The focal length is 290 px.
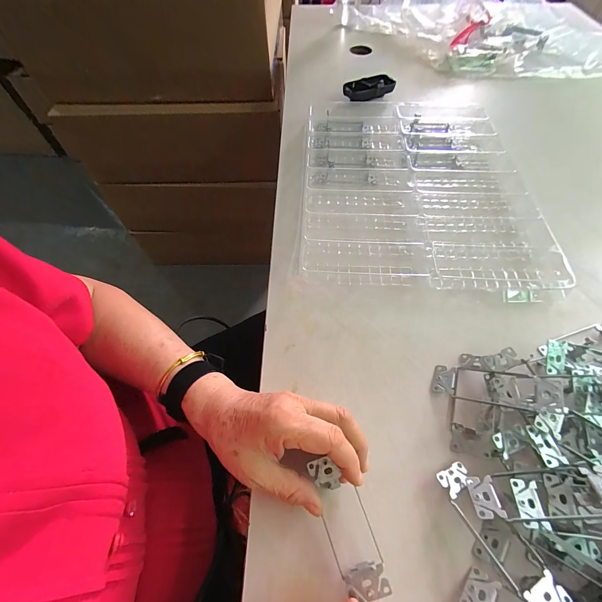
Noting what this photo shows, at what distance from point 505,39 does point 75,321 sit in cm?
108.1

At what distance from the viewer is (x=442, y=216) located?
1.451 feet

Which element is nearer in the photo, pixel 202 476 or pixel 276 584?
pixel 276 584

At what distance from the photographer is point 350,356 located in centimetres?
33.8

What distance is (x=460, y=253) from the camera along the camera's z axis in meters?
0.41

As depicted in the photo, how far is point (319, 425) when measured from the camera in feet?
0.78

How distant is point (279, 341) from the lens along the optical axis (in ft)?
1.15

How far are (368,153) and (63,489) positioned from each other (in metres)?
0.57

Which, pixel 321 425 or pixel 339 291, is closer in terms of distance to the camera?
pixel 321 425

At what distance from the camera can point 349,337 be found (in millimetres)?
352

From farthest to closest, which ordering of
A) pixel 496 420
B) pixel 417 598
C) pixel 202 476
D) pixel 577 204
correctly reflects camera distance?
pixel 577 204
pixel 202 476
pixel 496 420
pixel 417 598

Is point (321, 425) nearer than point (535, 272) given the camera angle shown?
Yes

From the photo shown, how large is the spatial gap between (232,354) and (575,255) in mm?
530

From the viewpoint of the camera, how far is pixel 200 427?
0.27 m

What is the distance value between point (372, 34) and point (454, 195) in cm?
65.2

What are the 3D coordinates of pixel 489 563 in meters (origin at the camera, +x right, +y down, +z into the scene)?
(0.154, 0.215, 0.237)

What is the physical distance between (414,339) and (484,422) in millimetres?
107

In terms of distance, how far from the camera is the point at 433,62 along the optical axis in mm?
715

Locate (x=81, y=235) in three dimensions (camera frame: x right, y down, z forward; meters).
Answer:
(-1.016, -0.303, 1.357)

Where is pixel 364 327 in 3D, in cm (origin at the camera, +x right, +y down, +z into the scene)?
(7.7, 3.3, 35.6)

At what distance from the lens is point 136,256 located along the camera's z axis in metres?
1.38

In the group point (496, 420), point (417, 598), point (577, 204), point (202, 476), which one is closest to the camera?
point (417, 598)

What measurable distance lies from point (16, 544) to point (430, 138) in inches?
26.86
